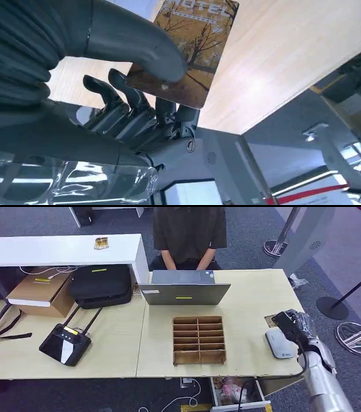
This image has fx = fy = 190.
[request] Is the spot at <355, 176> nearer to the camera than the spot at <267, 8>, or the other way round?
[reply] the spot at <267, 8>
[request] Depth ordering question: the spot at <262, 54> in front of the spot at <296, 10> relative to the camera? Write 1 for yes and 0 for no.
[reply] 0
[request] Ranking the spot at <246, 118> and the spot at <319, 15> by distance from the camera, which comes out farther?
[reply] the spot at <246, 118>
